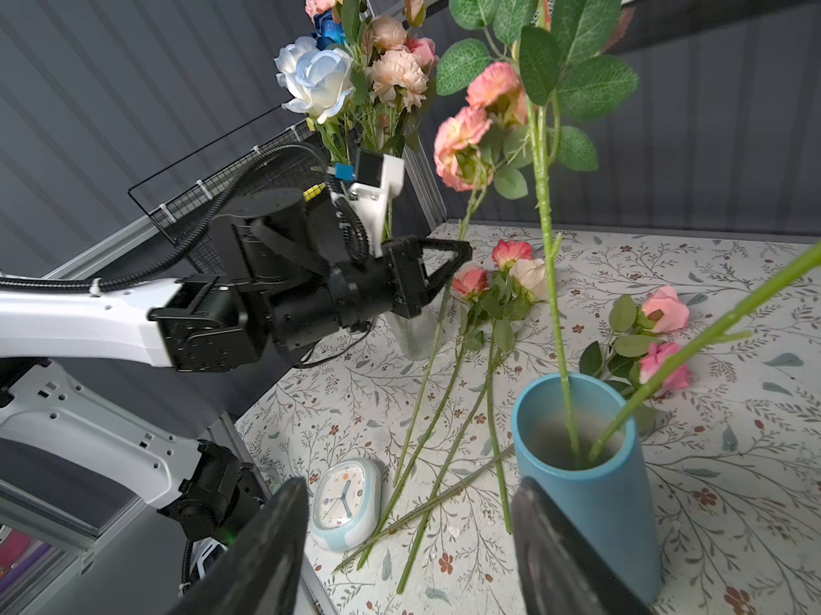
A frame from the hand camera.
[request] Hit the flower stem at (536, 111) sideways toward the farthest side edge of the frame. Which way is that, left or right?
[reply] left
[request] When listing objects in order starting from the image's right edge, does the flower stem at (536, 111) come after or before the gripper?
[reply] before
